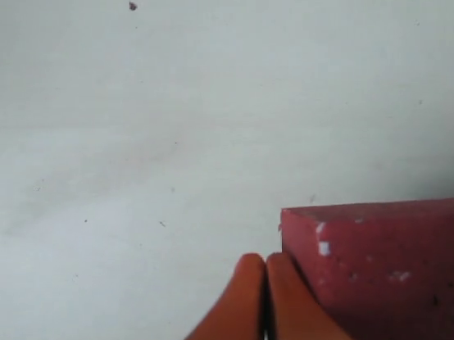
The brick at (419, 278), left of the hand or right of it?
right
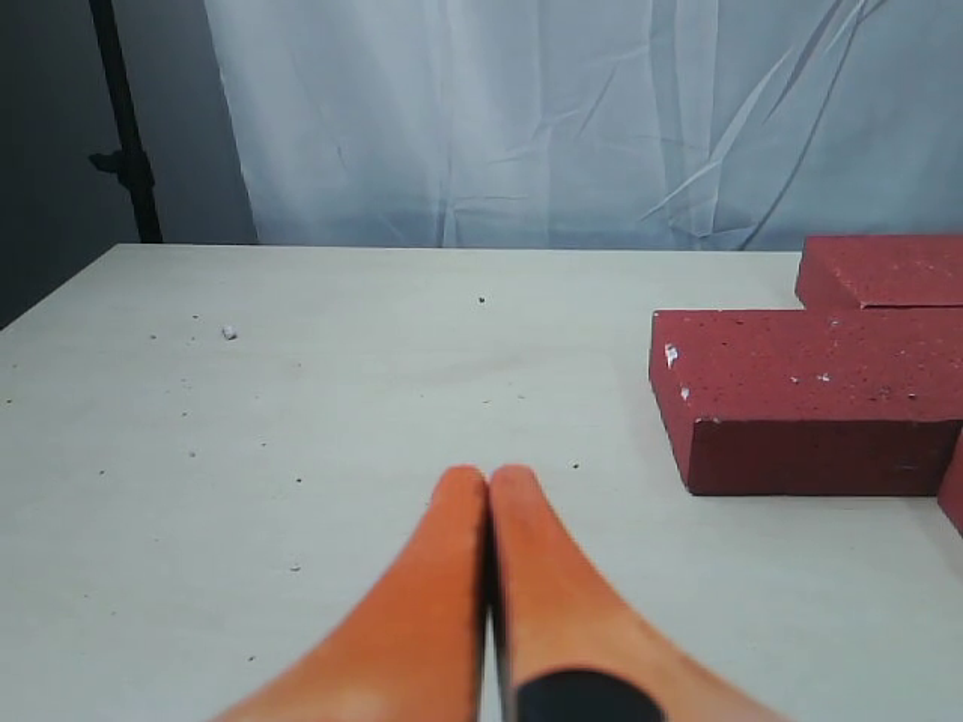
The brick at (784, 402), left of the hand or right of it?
right
